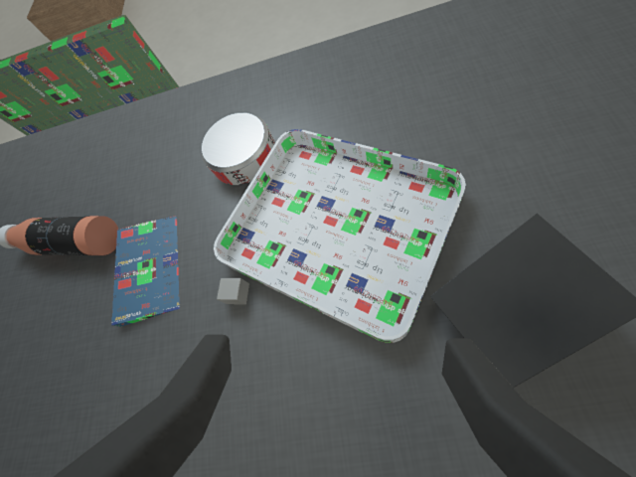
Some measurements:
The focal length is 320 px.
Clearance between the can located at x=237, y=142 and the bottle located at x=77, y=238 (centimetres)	13.1
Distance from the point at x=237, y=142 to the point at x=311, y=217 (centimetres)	12.4
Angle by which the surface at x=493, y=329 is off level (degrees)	26
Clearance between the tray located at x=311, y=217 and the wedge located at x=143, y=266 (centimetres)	5.8
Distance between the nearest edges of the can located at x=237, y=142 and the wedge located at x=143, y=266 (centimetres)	6.7
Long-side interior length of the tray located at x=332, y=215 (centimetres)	19.9
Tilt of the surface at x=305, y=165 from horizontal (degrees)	0
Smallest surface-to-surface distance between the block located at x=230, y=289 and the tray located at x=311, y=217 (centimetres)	0.6
